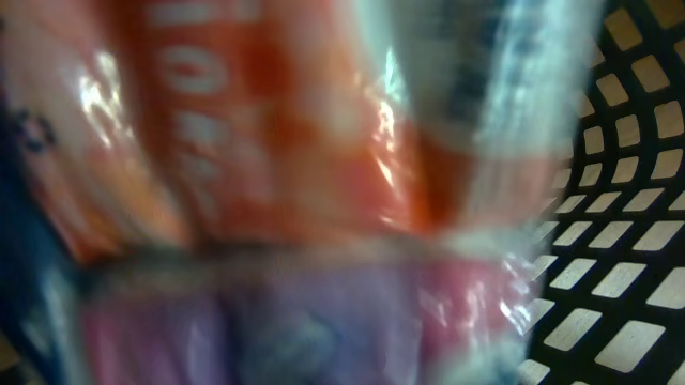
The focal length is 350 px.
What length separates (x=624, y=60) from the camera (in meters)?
0.234

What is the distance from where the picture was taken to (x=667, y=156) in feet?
0.709

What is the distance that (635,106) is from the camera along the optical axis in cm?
23.9

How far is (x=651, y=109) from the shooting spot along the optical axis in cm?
23.2

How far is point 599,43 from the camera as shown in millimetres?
241
